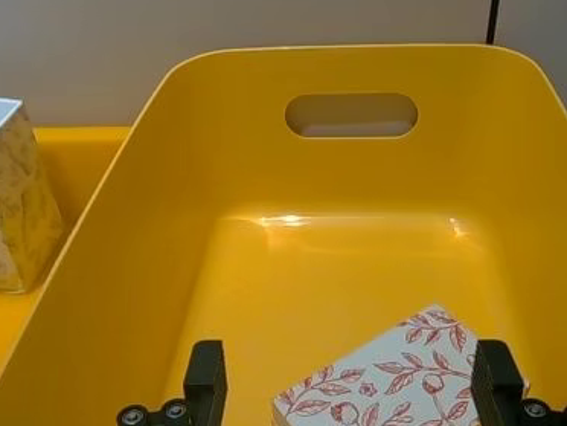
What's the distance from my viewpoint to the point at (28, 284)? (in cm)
Close to 37.1 cm.
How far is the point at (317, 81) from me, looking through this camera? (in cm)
35.7 cm.
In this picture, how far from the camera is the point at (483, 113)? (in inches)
Approximately 13.8 in.
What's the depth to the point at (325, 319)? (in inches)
Roughly 13.4 in from the viewpoint.
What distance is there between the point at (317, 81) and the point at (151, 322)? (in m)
~0.168 m
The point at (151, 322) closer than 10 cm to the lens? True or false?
False
